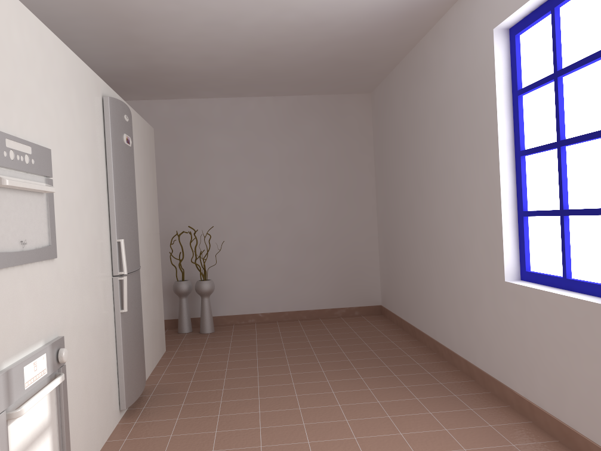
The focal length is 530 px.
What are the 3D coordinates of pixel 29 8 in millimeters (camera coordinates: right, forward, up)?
(-1657, 3238, 1330)

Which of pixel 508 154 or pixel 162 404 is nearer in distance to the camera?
pixel 508 154

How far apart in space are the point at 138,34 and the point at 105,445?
271 cm

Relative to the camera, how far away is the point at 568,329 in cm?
242

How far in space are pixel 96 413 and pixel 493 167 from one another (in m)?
2.54

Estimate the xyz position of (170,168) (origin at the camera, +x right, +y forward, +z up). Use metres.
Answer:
(-1.41, 5.78, 0.62)

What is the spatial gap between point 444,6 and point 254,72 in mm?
1928

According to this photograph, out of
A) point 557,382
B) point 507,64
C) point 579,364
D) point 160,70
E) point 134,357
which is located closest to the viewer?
point 579,364

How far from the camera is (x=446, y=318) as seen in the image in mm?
3981

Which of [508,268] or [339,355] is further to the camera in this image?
[339,355]

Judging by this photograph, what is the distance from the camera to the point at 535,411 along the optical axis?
273 centimetres

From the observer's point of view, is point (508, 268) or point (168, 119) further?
point (168, 119)

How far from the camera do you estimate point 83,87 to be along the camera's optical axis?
8.98ft

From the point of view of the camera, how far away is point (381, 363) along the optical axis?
4.01 meters

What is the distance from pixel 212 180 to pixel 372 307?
7.50ft

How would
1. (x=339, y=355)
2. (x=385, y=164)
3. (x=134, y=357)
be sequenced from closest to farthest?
(x=134, y=357), (x=339, y=355), (x=385, y=164)

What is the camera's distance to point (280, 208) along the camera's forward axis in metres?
5.89

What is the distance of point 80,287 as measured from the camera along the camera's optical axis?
2.52 meters

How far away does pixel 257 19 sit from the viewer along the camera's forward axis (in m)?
3.62

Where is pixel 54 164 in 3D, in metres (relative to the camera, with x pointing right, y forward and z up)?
(-1.05, 2.27, 0.26)

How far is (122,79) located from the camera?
489cm

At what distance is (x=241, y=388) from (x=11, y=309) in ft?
6.72

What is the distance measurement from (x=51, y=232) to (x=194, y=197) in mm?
3665
